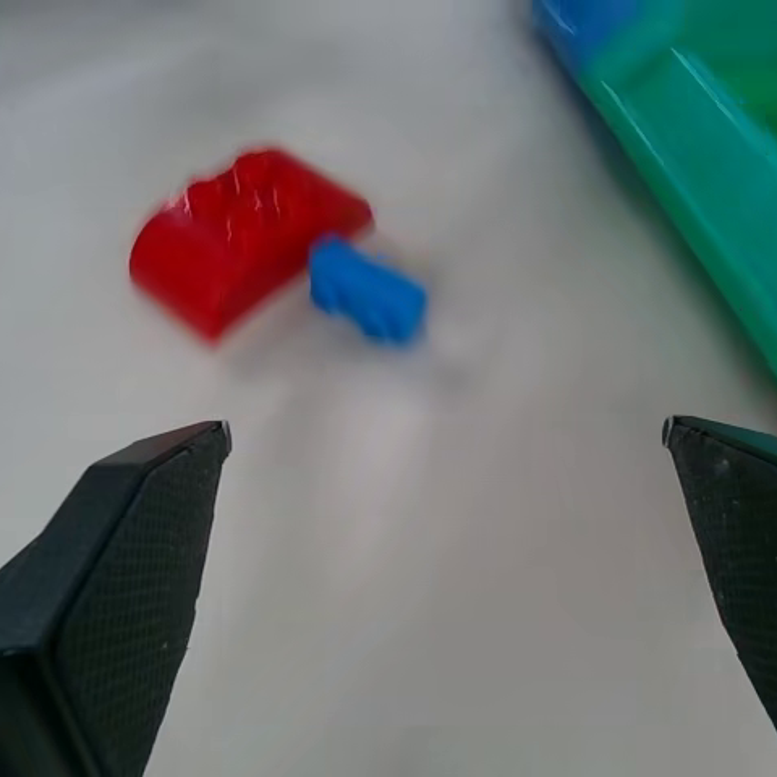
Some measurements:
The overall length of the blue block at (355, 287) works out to 0.034 meters.
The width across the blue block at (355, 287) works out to 0.017 meters.
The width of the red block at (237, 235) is 0.035 meters.
